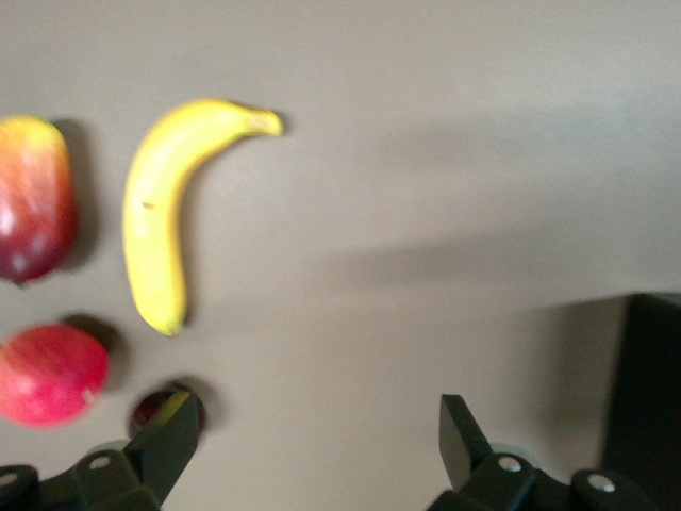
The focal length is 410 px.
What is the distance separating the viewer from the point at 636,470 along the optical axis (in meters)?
0.324

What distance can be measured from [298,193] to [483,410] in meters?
0.247

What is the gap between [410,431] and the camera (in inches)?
14.50

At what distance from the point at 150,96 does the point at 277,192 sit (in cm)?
11.8

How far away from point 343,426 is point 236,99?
28.7 centimetres

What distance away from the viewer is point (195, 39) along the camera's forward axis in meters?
0.300

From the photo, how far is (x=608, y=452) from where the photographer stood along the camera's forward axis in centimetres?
36.1

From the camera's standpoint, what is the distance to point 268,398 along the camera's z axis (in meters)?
0.363

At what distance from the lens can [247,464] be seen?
37.9 centimetres

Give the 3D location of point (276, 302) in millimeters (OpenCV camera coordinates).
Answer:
(-56, 36, 343)

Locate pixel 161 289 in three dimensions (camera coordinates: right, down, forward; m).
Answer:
(-0.136, 0.022, 0.307)

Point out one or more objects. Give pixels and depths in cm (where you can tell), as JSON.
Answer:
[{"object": "box", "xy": [649, 405], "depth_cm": 31.0}, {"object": "pinkish-red round fruit", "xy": [48, 373], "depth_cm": 29.5}, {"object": "red-and-yellow mango", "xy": [33, 197], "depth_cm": 28.0}, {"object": "small dark fruit", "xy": [146, 411]}]

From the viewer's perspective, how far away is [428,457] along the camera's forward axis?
1.226 feet

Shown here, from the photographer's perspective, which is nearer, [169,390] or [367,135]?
[367,135]

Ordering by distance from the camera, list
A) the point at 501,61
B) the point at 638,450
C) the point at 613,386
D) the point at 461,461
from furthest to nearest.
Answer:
1. the point at 613,386
2. the point at 638,450
3. the point at 501,61
4. the point at 461,461

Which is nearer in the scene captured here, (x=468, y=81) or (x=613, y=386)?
(x=468, y=81)

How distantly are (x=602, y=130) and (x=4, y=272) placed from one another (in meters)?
0.452

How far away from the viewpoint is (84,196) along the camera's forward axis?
32.6cm
